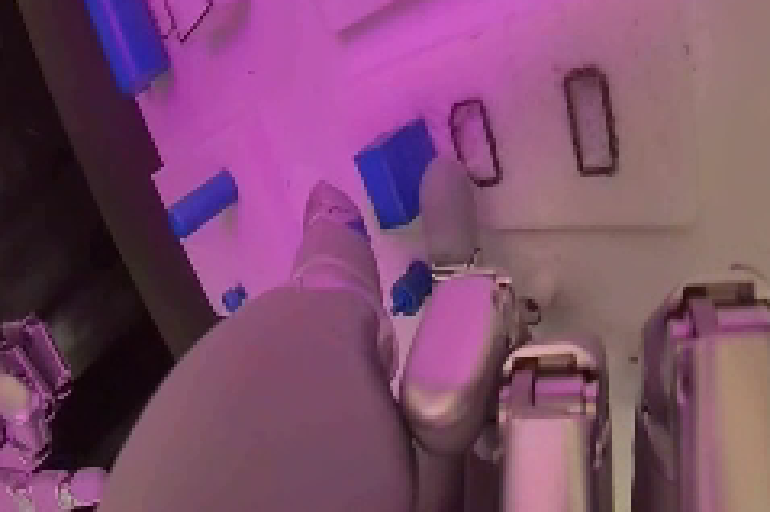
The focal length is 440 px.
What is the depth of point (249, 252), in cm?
23.1
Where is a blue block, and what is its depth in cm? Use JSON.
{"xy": [394, 165], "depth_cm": 12.8}
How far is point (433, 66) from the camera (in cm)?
12.3
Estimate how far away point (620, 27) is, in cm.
8.8
